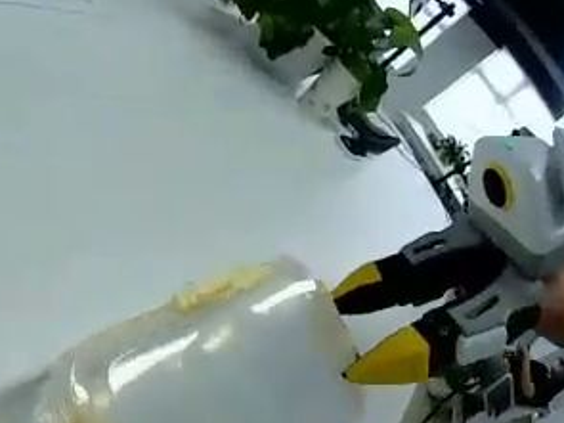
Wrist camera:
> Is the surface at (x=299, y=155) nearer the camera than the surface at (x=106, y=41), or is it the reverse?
the surface at (x=106, y=41)
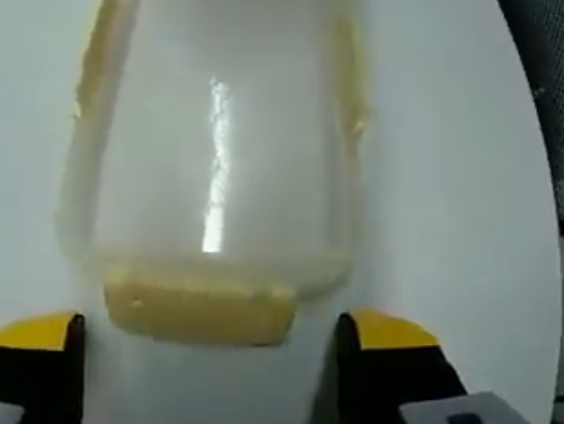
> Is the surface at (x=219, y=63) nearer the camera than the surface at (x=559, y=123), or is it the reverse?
the surface at (x=219, y=63)
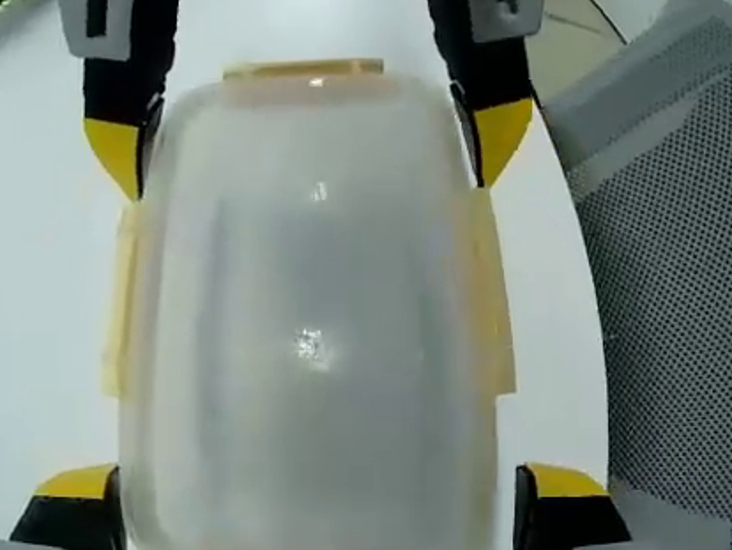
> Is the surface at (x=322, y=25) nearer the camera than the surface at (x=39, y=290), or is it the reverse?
the surface at (x=39, y=290)
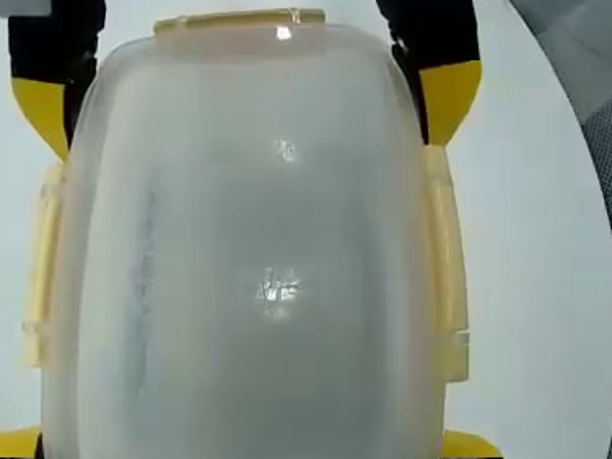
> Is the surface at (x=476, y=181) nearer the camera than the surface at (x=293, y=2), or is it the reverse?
the surface at (x=476, y=181)
